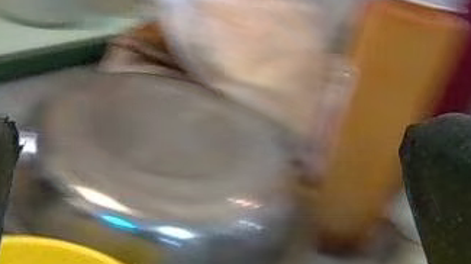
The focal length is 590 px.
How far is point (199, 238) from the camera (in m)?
0.253
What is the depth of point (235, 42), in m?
0.360
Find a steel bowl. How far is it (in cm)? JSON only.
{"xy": [147, 170], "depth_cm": 27.8}
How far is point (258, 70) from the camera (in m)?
0.354
